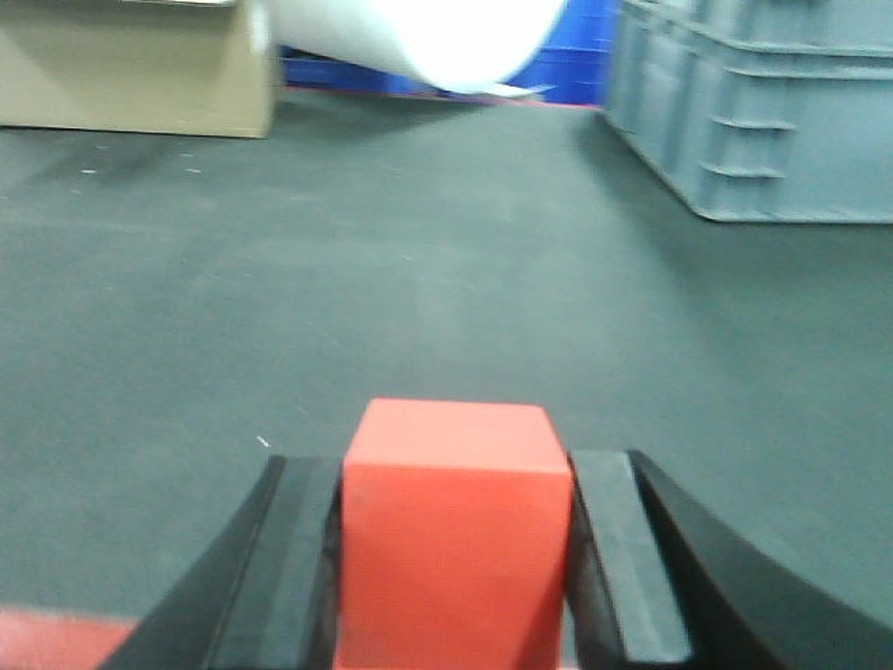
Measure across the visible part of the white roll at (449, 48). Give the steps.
Actual size ~ 50.2 cm
Edges: (293, 48), (540, 48)
Apparent size = 540 - 293 = 247 px
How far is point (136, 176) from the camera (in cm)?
98.1
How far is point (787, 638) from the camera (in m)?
0.062
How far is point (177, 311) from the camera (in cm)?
68.2
